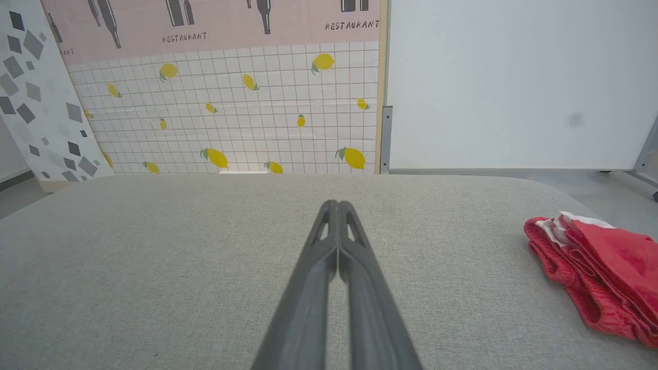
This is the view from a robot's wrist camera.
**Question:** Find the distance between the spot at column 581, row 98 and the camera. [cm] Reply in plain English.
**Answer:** The z-distance from the camera to the spot at column 581, row 98 is 92.9 cm.

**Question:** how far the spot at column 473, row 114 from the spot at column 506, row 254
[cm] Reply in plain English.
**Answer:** The Euclidean distance from the spot at column 473, row 114 to the spot at column 506, row 254 measures 88.7 cm.

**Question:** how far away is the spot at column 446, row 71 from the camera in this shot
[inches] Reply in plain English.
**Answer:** The camera is separated from the spot at column 446, row 71 by 37.3 in.

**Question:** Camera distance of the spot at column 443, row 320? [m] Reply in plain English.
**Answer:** From the viewpoint of this photo, the spot at column 443, row 320 is 0.222 m away.

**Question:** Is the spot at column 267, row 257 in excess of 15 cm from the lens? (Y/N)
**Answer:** Y.

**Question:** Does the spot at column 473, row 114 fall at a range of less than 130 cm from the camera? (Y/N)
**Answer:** Y.

